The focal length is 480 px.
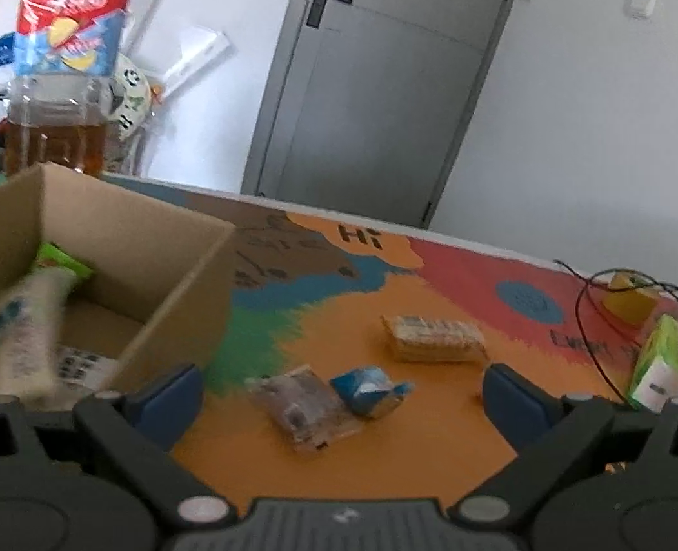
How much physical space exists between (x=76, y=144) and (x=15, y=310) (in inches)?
9.56

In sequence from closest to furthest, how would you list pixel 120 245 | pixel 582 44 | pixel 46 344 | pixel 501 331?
pixel 46 344 < pixel 120 245 < pixel 501 331 < pixel 582 44

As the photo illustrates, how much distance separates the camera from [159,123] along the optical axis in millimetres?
1824

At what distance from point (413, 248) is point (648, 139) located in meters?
0.874

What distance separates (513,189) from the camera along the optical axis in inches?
63.22

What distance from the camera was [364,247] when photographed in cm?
54.7

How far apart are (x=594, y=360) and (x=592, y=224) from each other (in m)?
0.887

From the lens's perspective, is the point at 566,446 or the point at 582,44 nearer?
the point at 566,446

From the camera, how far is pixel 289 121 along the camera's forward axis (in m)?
1.913

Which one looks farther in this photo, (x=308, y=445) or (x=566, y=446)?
(x=308, y=445)

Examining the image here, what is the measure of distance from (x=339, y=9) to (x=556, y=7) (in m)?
0.839

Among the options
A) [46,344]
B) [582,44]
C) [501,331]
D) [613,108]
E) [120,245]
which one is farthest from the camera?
[582,44]

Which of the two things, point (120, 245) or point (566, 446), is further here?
point (120, 245)

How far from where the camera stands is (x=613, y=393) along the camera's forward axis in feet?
1.399

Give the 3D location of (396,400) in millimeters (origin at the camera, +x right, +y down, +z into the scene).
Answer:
(37, 81, 304)

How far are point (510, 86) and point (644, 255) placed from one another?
99.1 cm

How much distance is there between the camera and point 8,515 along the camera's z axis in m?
0.050

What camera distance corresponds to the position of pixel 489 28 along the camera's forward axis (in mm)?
1788

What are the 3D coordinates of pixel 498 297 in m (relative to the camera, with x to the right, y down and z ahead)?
(0.186, 0.026, 0.538)

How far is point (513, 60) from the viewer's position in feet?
5.564

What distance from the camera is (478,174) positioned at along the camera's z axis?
6.104 ft

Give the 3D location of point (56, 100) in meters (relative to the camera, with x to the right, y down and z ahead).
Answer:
(-0.260, -0.157, 0.363)

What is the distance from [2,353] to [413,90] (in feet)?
6.451
